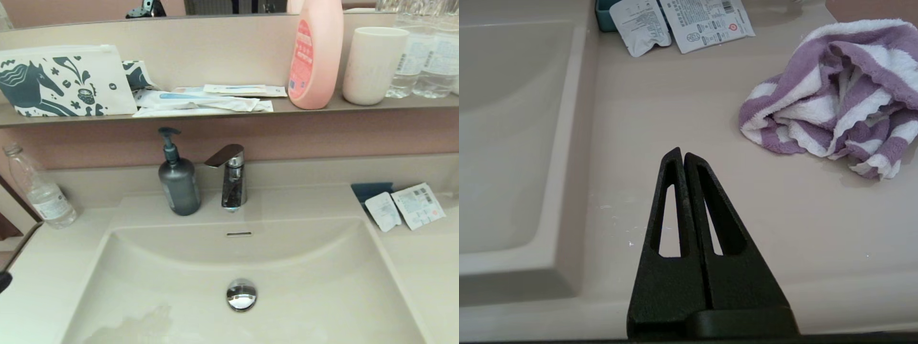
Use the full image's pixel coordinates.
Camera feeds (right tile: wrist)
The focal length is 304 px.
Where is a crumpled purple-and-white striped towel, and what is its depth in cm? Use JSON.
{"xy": [853, 95], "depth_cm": 27.8}
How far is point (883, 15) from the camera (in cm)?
50.5
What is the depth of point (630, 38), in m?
0.402
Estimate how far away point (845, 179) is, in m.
0.284
